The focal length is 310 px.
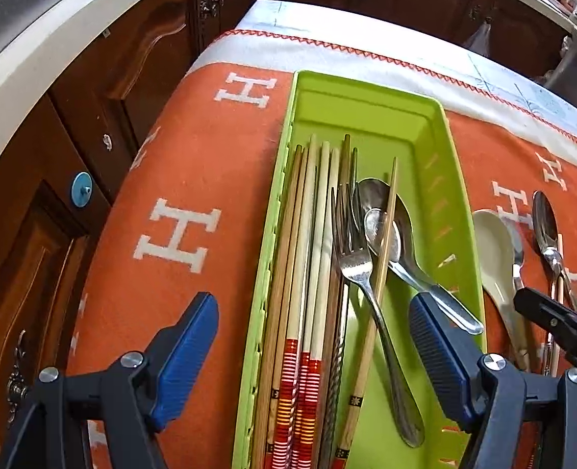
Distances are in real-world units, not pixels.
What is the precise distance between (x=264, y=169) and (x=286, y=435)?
17.1cm

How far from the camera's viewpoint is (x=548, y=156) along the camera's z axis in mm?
274

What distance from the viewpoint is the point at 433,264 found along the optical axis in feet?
0.620

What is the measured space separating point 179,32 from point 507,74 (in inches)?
21.43

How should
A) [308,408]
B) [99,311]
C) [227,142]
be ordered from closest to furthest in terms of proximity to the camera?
1. [308,408]
2. [99,311]
3. [227,142]

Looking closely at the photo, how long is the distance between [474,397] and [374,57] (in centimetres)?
35.0

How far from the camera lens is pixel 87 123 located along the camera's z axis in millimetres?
260

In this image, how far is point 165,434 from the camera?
13.7 cm

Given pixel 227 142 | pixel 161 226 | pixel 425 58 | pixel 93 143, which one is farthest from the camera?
pixel 425 58

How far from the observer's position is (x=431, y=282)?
0.562 feet

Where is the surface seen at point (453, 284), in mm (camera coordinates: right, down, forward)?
(96, 31, 165)

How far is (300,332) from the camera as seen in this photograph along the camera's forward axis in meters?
0.162

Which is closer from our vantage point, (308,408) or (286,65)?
(308,408)

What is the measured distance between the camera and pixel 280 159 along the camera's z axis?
0.545 feet

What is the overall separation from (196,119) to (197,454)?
9.33 inches

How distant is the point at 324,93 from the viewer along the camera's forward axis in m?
0.223

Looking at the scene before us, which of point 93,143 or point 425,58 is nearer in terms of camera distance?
point 93,143

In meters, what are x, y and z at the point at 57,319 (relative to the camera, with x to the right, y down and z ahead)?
(-0.239, 0.091, 0.250)

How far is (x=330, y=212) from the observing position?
19.8 centimetres

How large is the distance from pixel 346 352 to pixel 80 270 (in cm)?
29.1

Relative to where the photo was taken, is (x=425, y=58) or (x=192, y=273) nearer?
(x=192, y=273)

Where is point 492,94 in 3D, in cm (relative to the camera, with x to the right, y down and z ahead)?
(26.2, -17.9, 31.3)

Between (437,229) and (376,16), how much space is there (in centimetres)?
90.5
